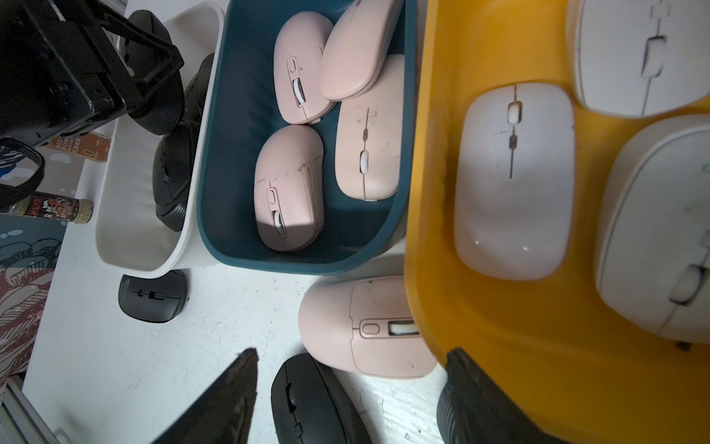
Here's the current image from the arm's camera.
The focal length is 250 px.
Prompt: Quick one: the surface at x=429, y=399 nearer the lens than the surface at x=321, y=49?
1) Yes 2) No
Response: 1

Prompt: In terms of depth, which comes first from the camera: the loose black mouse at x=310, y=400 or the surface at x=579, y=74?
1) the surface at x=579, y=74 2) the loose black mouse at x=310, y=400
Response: 1

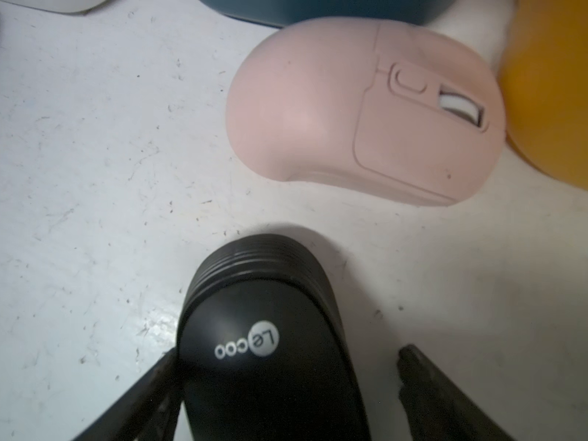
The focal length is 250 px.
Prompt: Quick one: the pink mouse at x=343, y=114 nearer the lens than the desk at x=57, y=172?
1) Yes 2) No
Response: 1

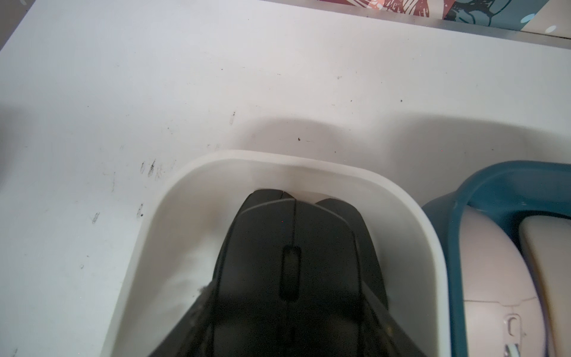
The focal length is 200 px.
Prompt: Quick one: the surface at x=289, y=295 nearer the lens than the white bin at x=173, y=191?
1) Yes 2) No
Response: 1

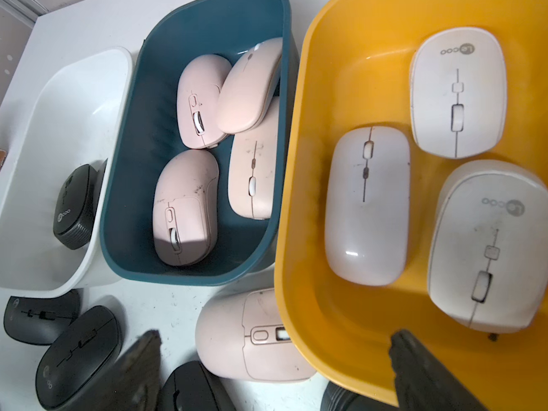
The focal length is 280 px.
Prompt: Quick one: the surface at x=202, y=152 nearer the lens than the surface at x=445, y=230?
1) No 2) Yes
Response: 1

